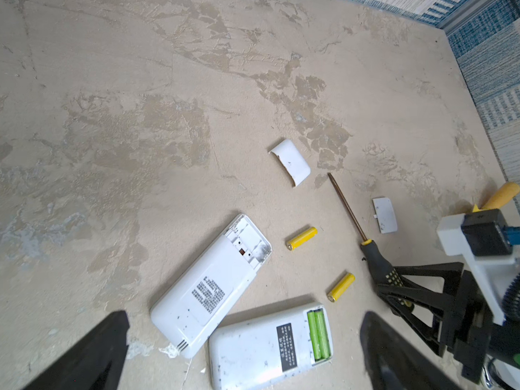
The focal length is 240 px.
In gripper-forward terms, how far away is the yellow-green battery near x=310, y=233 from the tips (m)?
~0.175 metres

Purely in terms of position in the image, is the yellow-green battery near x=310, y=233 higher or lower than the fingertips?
higher

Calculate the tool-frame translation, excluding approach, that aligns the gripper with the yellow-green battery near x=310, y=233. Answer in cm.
8.5 centimetres right, then 8.9 centimetres down

